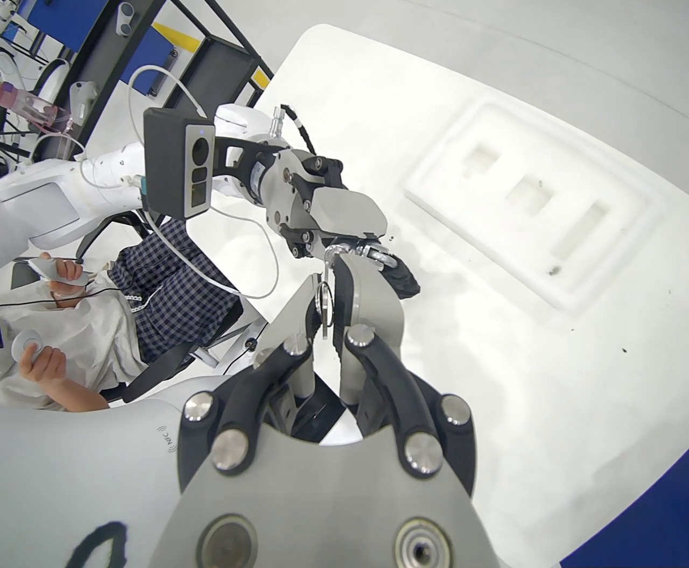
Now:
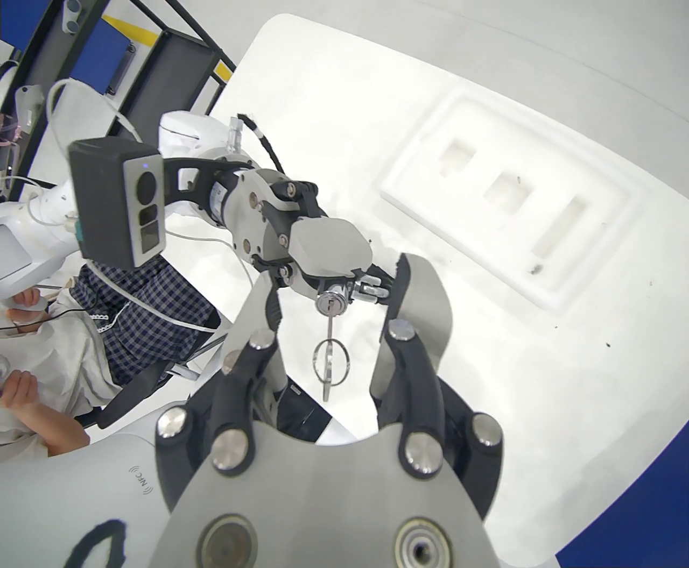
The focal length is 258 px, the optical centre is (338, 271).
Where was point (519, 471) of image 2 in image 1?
[528, 472]
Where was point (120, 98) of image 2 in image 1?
[162, 99]
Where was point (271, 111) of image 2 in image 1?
[308, 109]
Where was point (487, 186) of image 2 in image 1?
[509, 188]
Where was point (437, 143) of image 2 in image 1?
[461, 146]
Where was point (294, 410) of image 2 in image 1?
[309, 404]
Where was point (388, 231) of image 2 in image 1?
[409, 228]
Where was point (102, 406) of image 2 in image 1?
[127, 383]
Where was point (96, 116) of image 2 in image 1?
[138, 116]
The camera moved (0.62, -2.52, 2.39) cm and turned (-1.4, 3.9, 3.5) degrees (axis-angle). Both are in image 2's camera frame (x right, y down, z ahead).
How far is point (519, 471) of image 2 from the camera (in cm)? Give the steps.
In image 1: (528, 472)
Lens distortion: too large to triangulate
Estimated depth ≈ 36.3 cm
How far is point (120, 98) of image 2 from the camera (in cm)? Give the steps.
In image 1: (162, 99)
Lens distortion: too large to triangulate
Estimated depth ≈ 150.5 cm
